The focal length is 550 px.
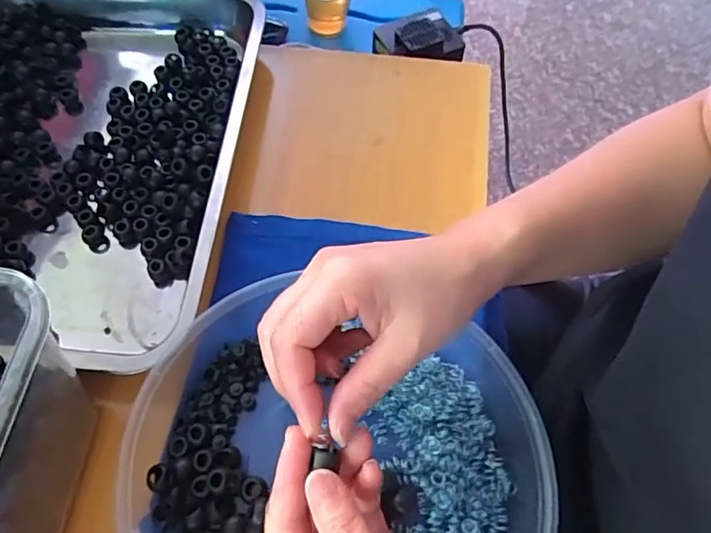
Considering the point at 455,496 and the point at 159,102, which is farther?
the point at 159,102

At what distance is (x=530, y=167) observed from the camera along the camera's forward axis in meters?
1.154

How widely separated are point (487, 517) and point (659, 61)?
153.3 centimetres

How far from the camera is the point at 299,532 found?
0.230 meters

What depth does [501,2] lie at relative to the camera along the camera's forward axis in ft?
5.027

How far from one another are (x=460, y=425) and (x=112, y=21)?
0.482 meters

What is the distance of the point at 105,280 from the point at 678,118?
15.51 inches

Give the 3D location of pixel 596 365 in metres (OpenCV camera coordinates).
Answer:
(0.149, 0.062, 0.359)

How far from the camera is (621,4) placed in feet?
5.406

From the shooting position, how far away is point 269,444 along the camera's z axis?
334 millimetres

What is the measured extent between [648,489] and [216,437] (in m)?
0.220

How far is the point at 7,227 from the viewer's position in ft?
1.302

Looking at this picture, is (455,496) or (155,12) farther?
(155,12)

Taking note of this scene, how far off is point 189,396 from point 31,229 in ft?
0.648

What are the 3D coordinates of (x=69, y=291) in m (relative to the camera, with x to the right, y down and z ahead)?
(-0.208, 0.019, 0.379)

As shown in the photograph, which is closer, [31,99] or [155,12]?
[31,99]

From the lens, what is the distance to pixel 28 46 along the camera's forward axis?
0.496m

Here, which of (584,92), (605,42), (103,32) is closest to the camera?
(103,32)

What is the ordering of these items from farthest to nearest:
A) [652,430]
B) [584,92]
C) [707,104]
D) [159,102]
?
1. [584,92]
2. [159,102]
3. [707,104]
4. [652,430]

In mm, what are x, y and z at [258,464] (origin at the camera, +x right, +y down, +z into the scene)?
(-60, 120, 328)

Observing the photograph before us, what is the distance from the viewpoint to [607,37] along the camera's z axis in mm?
1512

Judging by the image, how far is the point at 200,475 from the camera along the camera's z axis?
309 mm

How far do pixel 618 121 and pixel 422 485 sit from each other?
122.6cm
